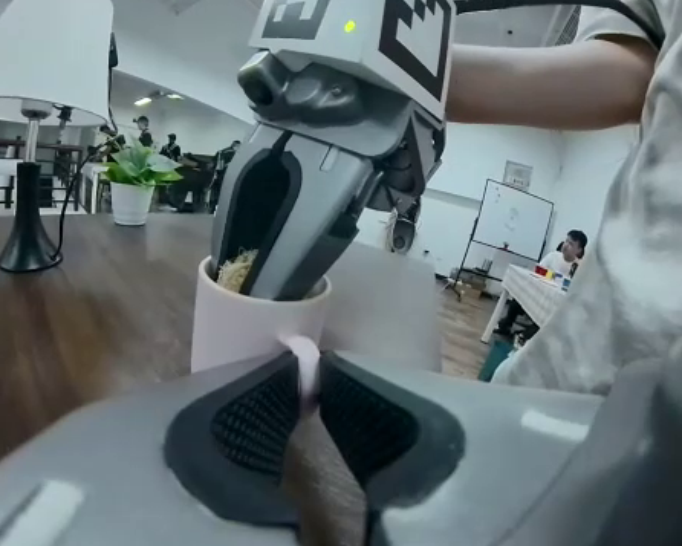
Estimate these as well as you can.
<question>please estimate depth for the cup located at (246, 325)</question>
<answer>approximately 10.7 cm</answer>
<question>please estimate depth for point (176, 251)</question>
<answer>approximately 33.9 cm</answer>
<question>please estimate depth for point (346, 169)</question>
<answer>approximately 8.7 cm</answer>
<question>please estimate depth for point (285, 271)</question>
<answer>approximately 9.9 cm</answer>
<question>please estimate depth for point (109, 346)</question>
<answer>approximately 12.6 cm</answer>
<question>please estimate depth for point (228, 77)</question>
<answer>approximately 279.7 cm</answer>
